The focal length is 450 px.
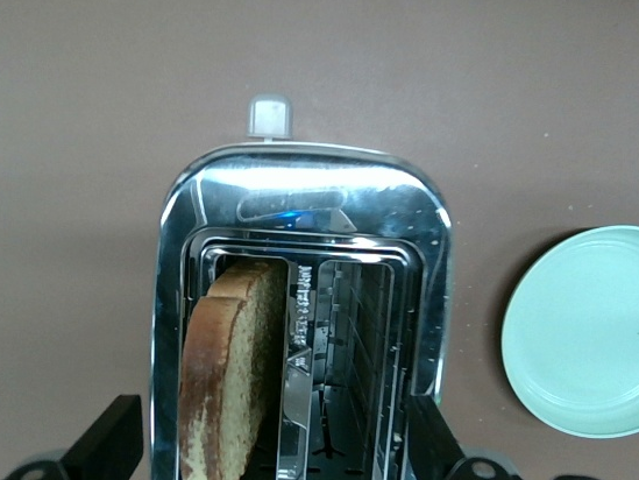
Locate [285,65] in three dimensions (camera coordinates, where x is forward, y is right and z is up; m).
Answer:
(0.382, -0.029, 0.149)

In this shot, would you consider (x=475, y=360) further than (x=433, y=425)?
Yes

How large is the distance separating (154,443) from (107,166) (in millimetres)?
250

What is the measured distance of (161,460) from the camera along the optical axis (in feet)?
0.762

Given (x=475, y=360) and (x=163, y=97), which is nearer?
(x=163, y=97)

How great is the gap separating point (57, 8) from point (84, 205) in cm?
16.5

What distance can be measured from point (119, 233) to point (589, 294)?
0.432m

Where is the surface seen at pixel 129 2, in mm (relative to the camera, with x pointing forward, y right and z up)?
(368, -159, 199)

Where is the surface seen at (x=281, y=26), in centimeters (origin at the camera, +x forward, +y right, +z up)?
(37.8, -3.3, 18.1)

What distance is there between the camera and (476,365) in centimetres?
43.2

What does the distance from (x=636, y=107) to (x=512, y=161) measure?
4.71 inches

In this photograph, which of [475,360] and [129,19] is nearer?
[129,19]

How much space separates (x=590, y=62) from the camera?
1.307 ft

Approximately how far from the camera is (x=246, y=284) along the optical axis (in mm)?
219

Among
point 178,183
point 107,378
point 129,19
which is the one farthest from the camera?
point 107,378

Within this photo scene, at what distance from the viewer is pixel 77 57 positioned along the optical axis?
0.371 m

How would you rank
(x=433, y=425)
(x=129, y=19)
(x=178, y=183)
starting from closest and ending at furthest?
(x=433, y=425) → (x=178, y=183) → (x=129, y=19)

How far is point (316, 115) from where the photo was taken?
39.0 cm

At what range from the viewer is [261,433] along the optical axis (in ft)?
0.801

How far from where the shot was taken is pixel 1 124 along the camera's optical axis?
375 mm

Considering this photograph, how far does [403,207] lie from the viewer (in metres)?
0.221

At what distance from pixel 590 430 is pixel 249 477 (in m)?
0.350

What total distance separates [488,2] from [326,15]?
0.140 metres
